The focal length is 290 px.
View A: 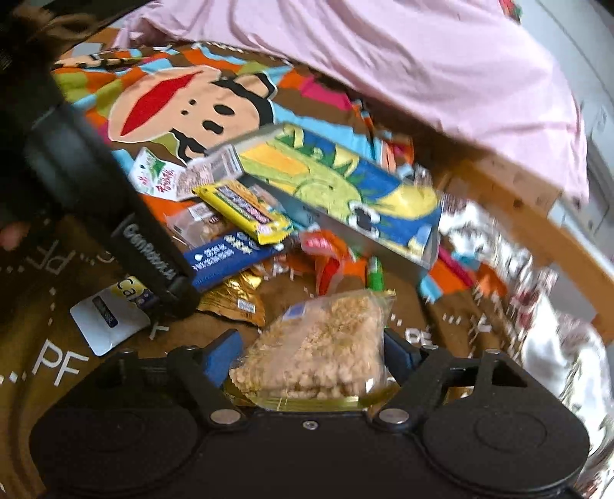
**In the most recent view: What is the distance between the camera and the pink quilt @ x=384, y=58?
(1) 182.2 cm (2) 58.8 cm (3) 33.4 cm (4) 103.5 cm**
(2) 58.8 cm

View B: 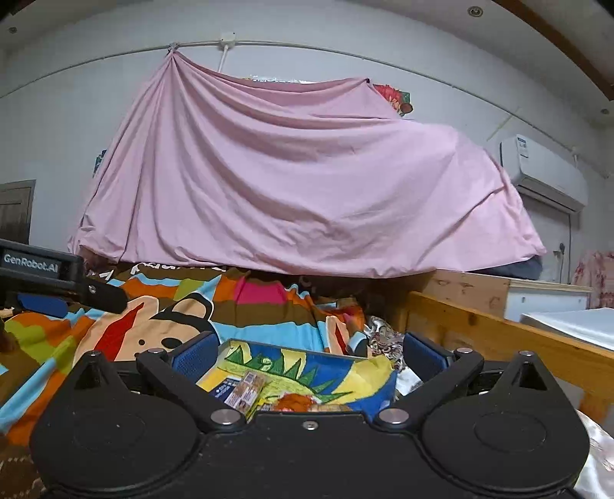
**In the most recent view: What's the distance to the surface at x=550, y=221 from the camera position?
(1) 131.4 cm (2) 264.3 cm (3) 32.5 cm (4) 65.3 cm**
(1) 131.4 cm

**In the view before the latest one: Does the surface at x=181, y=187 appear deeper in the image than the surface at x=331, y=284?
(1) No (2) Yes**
(2) Yes

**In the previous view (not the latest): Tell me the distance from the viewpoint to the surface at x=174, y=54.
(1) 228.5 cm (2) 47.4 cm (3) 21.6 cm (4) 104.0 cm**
(2) 47.4 cm

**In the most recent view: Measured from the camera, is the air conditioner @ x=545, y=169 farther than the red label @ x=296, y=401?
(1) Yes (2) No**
(1) Yes

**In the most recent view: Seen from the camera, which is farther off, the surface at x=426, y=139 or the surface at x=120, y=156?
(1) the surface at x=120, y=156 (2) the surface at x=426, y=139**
(1) the surface at x=120, y=156

